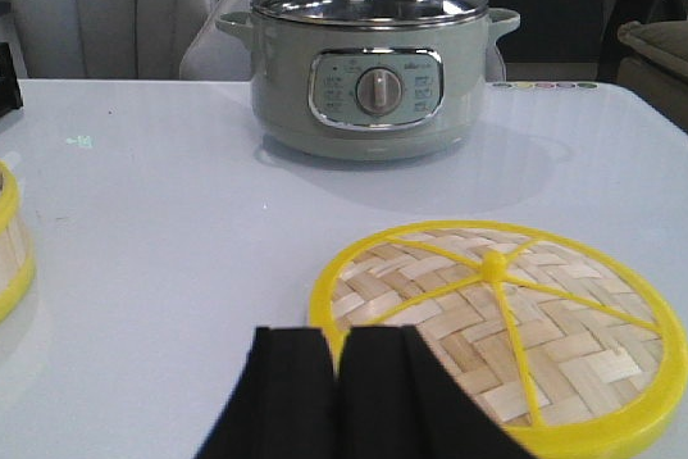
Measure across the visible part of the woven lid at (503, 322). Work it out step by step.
True span ≈ 21.6 cm
Edge pixels: (353, 245), (673, 409)
Span in the image = sqrt((673 - 353)^2 + (409 - 245)^2) = 360 px
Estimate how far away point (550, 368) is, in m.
0.326
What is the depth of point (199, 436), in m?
0.325
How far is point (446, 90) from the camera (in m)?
0.581
